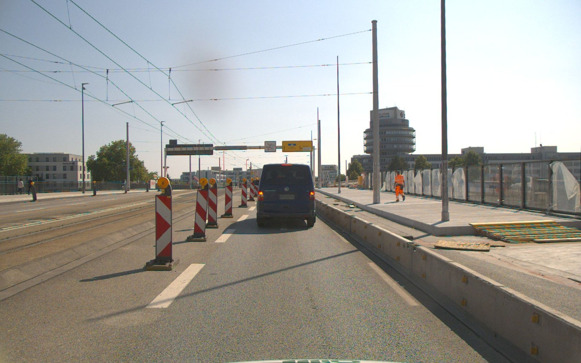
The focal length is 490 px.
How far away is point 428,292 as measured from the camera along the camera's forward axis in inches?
268

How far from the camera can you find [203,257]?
943cm

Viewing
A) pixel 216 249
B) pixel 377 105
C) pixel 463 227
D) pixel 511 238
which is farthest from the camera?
pixel 377 105

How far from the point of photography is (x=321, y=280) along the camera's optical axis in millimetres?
7346

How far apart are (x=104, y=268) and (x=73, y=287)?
1.41m

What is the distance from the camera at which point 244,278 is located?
24.8 feet

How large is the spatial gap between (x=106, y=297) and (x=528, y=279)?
620 centimetres

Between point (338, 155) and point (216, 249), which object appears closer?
point (216, 249)

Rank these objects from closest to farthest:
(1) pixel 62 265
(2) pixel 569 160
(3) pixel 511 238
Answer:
(1) pixel 62 265, (3) pixel 511 238, (2) pixel 569 160

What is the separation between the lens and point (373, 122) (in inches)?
1068

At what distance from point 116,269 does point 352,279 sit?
398 cm

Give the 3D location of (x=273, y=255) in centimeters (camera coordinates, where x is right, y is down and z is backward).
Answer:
(-44, 148, -982)

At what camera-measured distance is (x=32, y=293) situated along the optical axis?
647cm

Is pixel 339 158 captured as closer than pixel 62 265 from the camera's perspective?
No

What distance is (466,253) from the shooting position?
10.9 meters

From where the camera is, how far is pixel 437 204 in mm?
23963

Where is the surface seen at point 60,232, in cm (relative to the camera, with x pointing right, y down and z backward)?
(-606, 133, -1264)

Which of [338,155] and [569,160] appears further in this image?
[338,155]

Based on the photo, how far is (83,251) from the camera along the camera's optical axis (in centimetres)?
961

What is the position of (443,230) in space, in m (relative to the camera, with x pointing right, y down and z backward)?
(4.35, 1.46, -14.32)

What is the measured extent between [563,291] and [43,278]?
24.9 ft

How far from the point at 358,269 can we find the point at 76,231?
317 inches

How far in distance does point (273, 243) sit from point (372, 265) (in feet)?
11.4
